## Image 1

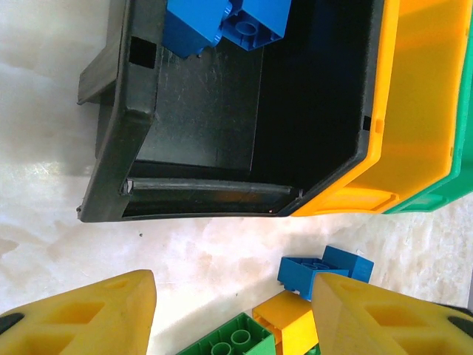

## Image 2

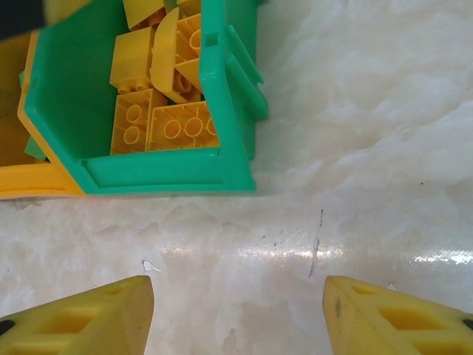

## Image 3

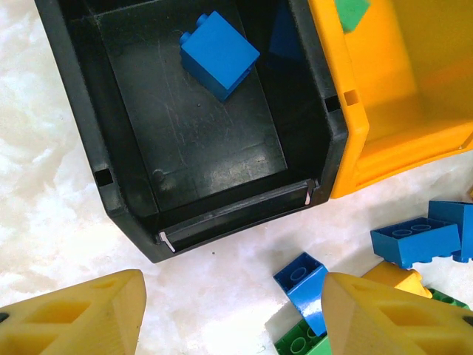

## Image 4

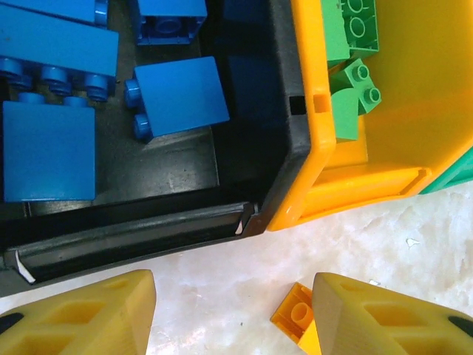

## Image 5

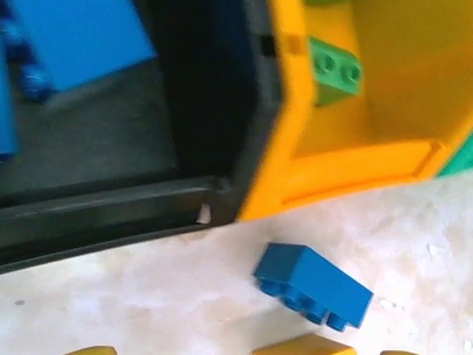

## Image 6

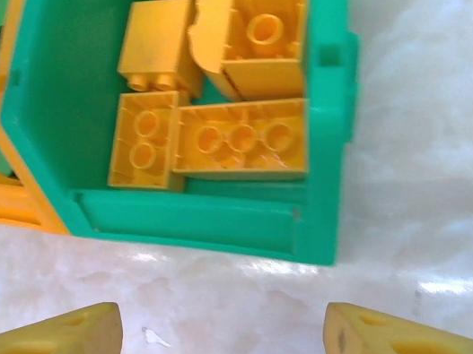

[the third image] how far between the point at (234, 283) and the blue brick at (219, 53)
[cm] 15.9
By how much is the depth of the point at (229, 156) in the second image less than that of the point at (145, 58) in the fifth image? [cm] 2.9
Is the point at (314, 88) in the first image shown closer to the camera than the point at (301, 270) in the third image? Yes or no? yes
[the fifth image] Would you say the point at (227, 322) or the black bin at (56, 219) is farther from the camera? point at (227, 322)
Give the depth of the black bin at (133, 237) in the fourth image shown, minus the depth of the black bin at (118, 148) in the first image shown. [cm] 3.5
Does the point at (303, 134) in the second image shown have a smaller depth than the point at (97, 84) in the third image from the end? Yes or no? no
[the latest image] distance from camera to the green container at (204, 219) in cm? 13.7
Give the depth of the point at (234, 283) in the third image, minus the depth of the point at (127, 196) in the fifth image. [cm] 6.4
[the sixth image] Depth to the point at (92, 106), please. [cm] 16.0
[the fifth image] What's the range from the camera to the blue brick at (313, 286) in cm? 20.3
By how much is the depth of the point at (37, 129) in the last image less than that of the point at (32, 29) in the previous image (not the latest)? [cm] 2.3
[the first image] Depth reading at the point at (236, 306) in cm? 21.0
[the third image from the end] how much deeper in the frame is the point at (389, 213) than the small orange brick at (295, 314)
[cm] 5.4
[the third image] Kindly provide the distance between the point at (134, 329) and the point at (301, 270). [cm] 14.9
